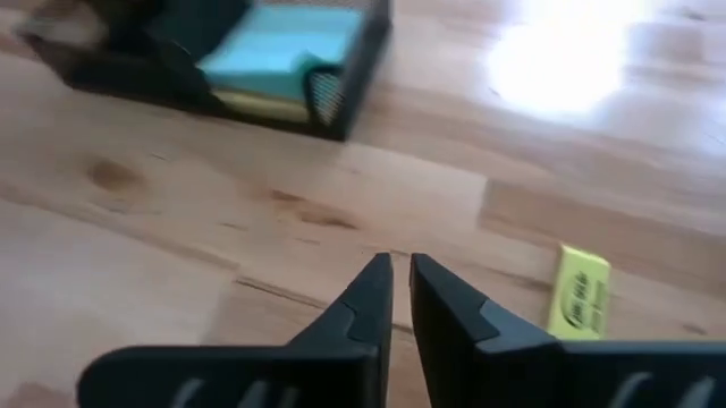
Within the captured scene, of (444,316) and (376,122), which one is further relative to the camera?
(376,122)

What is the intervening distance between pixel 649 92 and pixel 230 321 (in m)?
0.274

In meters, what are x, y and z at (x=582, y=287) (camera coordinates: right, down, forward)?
(0.097, 0.038, 0.166)

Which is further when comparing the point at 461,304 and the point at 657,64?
the point at 657,64

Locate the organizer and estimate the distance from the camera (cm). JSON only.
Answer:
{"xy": [339, 84], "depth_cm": 20.1}

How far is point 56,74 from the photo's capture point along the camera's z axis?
0.262 metres

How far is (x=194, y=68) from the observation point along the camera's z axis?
20.4cm

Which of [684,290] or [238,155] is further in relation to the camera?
[238,155]

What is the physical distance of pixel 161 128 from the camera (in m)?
0.229

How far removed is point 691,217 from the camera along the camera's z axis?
182 mm

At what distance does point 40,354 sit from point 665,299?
278 millimetres

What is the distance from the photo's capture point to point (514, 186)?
0.642 ft

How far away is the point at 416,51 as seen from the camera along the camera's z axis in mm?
257

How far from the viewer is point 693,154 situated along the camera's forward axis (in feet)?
0.661

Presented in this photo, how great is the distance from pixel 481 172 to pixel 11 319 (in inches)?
9.47

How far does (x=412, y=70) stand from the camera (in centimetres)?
24.7

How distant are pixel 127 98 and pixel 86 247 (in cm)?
10.9

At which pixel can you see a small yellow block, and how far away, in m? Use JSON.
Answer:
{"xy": [579, 291], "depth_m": 0.165}

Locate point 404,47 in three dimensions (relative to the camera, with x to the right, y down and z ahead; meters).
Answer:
(0.025, -0.111, 0.260)
